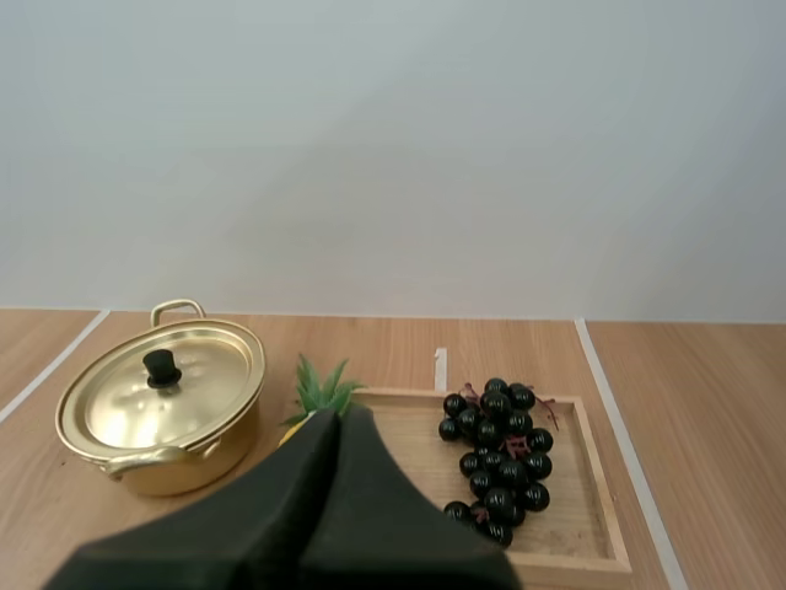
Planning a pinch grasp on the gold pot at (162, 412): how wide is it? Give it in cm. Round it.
Just about 17 centimetres.
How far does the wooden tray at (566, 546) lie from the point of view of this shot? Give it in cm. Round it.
The wooden tray at (566, 546) sits about 34 centimetres away.
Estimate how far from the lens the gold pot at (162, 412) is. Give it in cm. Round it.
38 centimetres.
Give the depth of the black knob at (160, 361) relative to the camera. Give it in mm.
I'd estimate 391 millimetres.
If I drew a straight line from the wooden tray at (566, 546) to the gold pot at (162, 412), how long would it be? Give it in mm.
About 322 millimetres apart.
